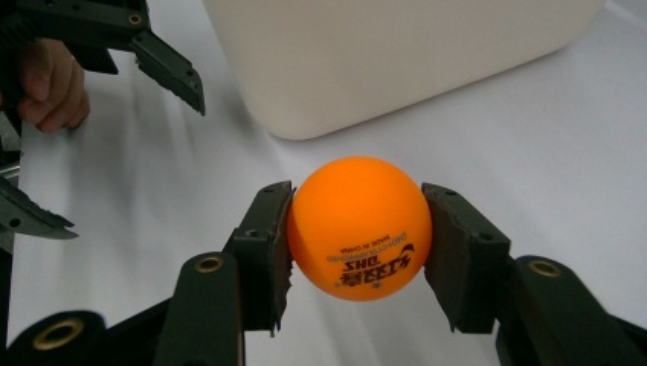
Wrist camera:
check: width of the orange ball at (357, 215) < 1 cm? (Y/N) N
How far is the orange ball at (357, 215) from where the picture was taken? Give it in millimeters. 67 mm
